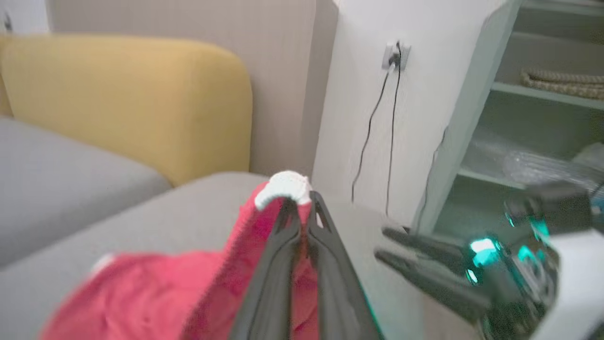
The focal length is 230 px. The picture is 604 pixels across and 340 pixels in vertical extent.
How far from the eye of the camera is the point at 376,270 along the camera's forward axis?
346 millimetres

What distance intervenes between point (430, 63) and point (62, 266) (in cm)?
110.0

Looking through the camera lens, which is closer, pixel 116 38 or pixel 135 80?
pixel 135 80

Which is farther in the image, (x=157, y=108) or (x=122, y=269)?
(x=157, y=108)

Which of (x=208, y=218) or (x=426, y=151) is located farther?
(x=426, y=151)

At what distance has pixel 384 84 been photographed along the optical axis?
3.017ft

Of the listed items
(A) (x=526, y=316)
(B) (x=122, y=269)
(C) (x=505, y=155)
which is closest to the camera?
(A) (x=526, y=316)

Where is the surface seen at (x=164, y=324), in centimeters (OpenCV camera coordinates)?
(-11.7, 12.3, 19.1)

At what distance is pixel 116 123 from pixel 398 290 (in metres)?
0.873

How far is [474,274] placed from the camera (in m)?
0.193

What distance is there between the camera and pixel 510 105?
74.5 centimetres

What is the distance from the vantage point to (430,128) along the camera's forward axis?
915 mm

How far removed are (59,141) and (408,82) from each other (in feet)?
4.041

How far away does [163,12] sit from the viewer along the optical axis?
0.879 meters

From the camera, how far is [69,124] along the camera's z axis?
80.1 centimetres

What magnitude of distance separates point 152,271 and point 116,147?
692 millimetres

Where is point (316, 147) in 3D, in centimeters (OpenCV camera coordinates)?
(7.2, -16.1, 111.5)

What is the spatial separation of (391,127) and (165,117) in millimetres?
825

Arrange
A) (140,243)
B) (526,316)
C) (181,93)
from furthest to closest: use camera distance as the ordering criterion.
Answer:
(181,93), (140,243), (526,316)

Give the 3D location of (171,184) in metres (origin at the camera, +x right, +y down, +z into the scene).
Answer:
(-0.392, 0.013, 0.688)

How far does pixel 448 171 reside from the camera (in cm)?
68.1

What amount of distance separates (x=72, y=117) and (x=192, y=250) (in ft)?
2.873

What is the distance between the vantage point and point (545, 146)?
2.383 feet
